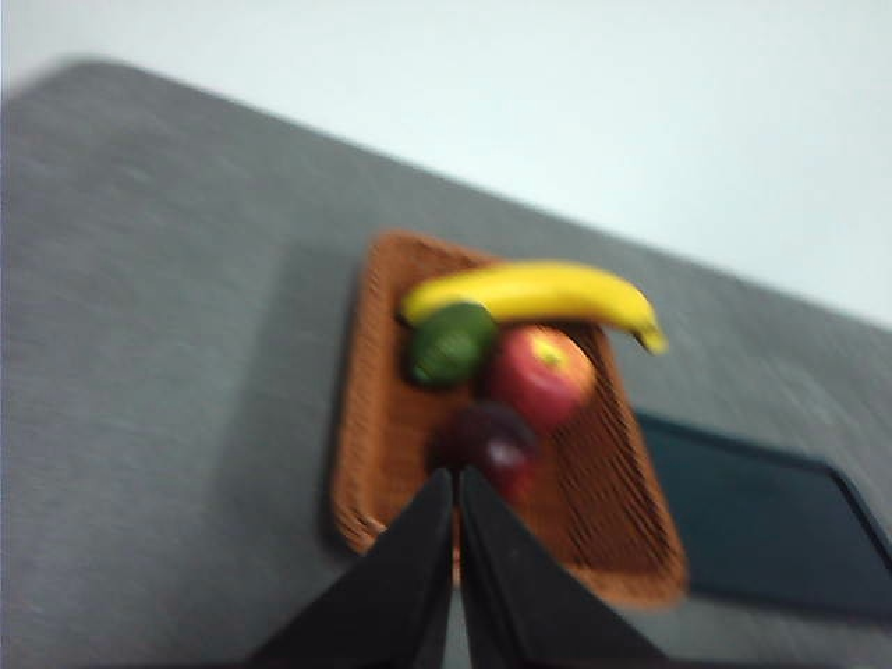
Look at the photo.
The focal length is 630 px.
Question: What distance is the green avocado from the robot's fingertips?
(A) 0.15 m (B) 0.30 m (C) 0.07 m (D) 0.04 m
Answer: B

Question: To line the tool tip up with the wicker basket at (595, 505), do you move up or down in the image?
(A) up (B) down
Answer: B

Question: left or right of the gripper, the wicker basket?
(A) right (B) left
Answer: A

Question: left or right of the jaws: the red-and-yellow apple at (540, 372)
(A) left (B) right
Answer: B

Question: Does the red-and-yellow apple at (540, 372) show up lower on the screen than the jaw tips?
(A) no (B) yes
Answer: A

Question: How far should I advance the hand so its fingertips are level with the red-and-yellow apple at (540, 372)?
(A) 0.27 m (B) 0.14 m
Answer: A

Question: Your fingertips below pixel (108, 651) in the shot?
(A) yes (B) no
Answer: B

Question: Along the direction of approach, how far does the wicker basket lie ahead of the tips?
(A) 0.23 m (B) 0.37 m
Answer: A

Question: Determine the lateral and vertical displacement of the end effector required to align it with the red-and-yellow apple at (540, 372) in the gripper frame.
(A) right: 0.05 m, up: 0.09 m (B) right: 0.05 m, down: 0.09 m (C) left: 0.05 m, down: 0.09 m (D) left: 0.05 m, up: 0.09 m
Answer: B

